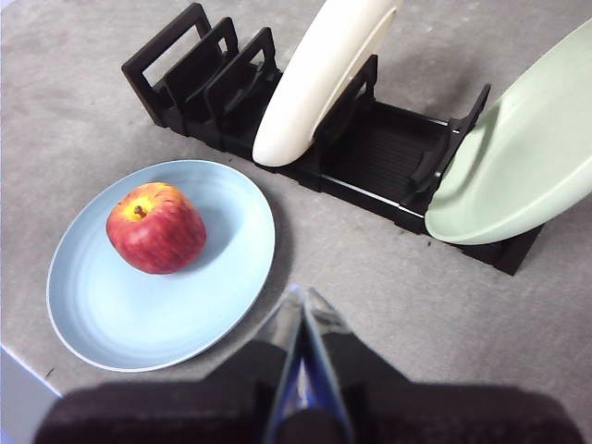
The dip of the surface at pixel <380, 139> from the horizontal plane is 1°.
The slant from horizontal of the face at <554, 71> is 56°.
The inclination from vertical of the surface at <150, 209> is 88°.
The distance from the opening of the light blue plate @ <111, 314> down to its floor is 1.8 cm.
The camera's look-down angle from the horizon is 57°.
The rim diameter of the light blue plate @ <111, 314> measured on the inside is 18.8 cm.
